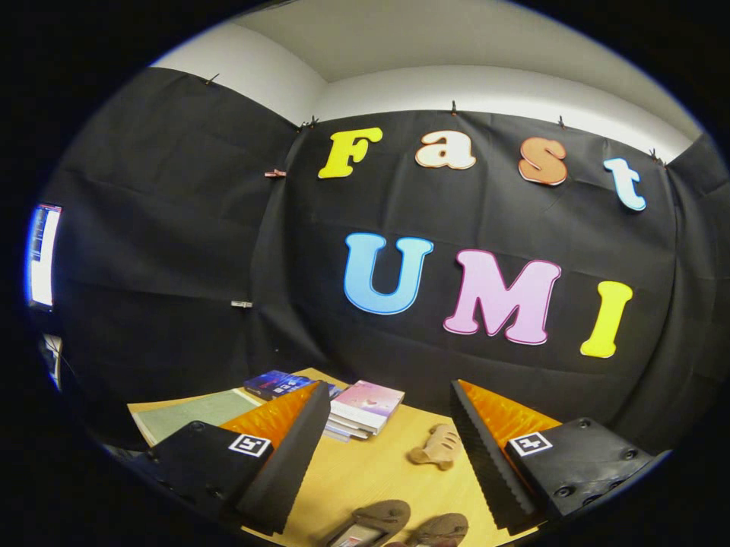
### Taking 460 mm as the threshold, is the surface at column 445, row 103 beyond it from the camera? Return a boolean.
True

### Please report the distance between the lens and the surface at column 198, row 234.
960 mm.

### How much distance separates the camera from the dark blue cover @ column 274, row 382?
696 mm.

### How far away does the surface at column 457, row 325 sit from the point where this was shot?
771 mm.

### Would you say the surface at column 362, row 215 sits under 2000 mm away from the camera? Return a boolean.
True

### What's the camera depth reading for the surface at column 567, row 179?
648 mm.

